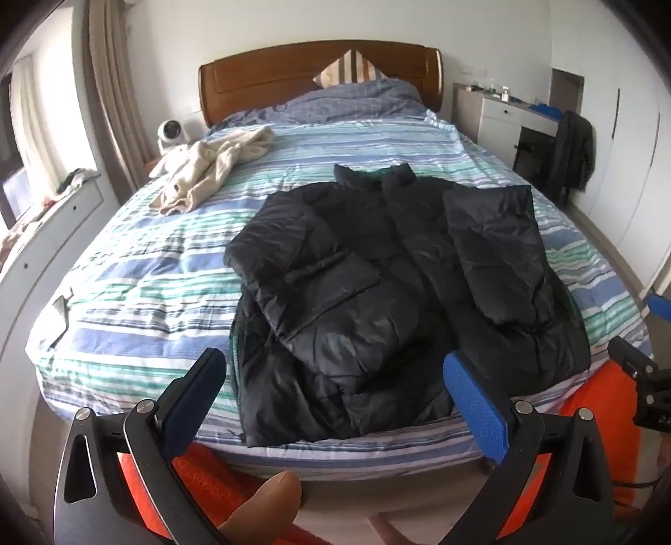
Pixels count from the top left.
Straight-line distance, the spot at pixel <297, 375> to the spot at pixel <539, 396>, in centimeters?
about 35.0 centimeters

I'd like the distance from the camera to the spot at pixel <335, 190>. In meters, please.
about 0.570 meters

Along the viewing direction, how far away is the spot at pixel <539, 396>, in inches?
about 10.3 inches

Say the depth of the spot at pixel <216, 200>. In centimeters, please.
about 62.0 centimeters

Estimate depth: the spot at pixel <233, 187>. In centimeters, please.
about 67.5 centimeters

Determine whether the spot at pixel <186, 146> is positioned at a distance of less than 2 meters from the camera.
yes

